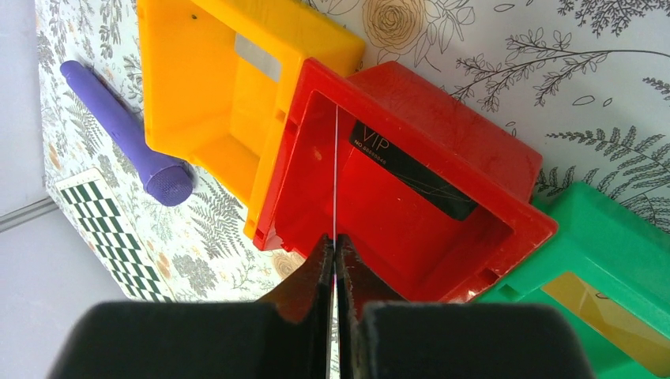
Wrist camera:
- Under 11 cm from the camera, the black card at (411, 170)?
- no
- Depth to the red bin at (442, 126), please. Roughly is fine.
- 16 cm
- how far away is the thin card at (335, 174) from the camera in this shot
Roughly is fine.
- 24 cm
